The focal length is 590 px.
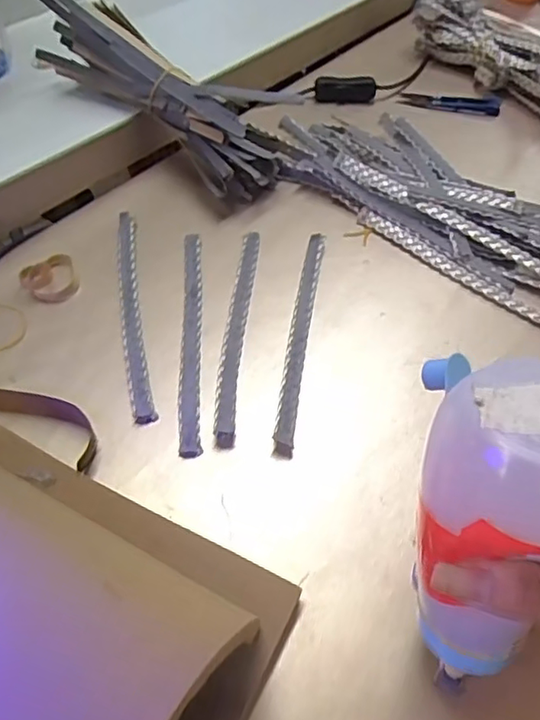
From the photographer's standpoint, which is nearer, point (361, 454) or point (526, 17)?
point (361, 454)

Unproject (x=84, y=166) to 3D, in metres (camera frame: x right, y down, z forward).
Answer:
(-0.151, -0.157, 0.496)

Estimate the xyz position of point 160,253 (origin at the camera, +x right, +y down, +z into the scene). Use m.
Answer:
(-0.083, -0.081, 0.458)

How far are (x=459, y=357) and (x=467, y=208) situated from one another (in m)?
0.267

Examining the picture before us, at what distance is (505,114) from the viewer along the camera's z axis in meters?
0.596

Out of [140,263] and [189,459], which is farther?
[140,263]

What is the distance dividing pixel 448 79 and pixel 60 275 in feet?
1.502

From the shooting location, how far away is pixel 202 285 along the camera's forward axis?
43.4 cm

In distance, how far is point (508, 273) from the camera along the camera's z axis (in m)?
0.446

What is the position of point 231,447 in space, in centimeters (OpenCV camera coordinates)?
(-2.3, 5.3, 35.5)

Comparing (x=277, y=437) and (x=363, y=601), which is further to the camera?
(x=277, y=437)

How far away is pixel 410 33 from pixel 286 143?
0.272m

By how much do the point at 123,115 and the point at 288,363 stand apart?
281 mm

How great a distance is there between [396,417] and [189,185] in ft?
0.909

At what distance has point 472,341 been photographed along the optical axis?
15.98 inches

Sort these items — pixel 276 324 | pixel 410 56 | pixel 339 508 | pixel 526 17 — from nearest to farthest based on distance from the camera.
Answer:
pixel 339 508
pixel 276 324
pixel 410 56
pixel 526 17

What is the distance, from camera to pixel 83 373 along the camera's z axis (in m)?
0.381

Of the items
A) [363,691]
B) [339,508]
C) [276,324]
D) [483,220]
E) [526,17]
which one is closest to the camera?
[363,691]

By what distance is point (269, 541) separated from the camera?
1.037 feet

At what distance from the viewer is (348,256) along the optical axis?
462 millimetres

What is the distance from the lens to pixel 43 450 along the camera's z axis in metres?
0.340

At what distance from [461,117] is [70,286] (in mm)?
414

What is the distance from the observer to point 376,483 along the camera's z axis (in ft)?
1.118
